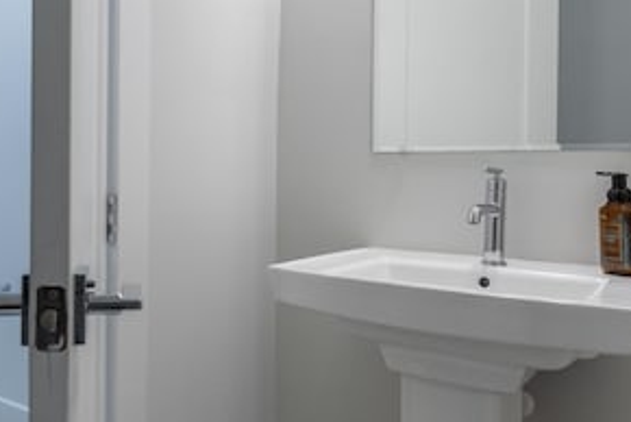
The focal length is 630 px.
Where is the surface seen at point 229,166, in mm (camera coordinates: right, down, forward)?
(-222, -113, 1559)

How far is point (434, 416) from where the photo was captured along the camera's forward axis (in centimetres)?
128

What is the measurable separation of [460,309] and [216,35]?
837mm

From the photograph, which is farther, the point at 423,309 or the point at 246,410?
the point at 246,410

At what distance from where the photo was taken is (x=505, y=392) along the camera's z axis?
122 cm

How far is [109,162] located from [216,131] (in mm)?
555

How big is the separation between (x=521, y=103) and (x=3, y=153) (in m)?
1.50

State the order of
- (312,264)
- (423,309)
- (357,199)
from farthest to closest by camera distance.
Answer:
(357,199) > (312,264) > (423,309)

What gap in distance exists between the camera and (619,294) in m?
1.21

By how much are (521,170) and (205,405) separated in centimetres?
89

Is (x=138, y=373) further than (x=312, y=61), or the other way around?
(x=312, y=61)

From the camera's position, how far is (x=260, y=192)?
169 cm

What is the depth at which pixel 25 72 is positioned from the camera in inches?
71.6

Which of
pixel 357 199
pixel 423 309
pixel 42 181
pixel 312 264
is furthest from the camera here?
pixel 357 199

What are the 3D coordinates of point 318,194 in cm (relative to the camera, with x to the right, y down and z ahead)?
(0, -5, 170)

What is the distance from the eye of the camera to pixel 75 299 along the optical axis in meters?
0.64

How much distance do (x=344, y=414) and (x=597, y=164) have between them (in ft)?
2.74

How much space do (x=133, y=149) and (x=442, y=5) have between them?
33.4 inches

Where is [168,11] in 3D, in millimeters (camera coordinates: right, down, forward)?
(-324, -438, 1323)

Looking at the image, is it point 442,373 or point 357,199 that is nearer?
point 442,373

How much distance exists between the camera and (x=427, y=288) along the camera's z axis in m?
1.12

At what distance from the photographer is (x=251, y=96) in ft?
5.36

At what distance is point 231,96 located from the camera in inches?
61.3
